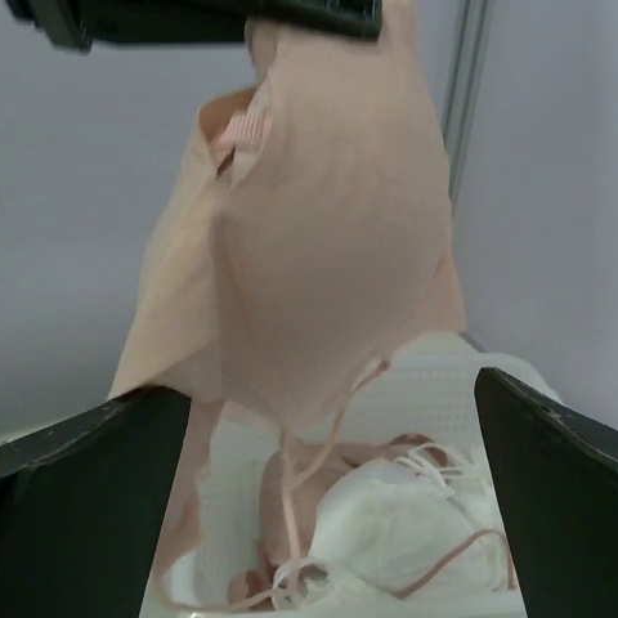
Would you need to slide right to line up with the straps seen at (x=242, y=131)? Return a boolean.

false

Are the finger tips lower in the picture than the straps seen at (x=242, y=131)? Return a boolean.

true

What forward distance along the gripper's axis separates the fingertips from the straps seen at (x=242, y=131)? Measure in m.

about 0.027 m

